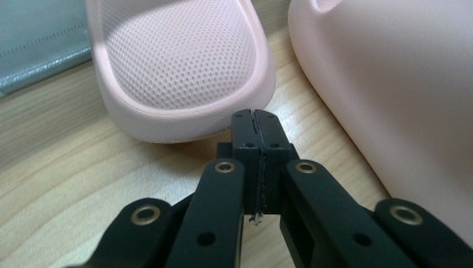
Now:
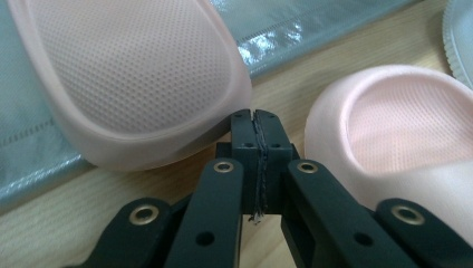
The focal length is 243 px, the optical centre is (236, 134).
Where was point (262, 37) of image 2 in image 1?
out of view
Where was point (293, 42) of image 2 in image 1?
out of view
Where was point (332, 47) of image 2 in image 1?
out of view
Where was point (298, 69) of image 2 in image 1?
out of view
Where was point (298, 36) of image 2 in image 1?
out of view
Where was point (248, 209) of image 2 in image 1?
on the gripper
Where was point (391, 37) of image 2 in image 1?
out of view
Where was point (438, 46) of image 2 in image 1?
out of view
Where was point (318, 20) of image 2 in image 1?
out of view
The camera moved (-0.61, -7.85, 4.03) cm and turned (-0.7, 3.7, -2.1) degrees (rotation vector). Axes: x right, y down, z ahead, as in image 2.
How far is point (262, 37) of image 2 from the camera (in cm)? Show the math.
Same point in image 1: out of view, so can't triangulate
Estimated depth ≈ 15.8 cm
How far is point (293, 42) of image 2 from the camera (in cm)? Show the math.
Same point in image 1: out of view, so can't triangulate
Estimated depth ≈ 15.7 cm
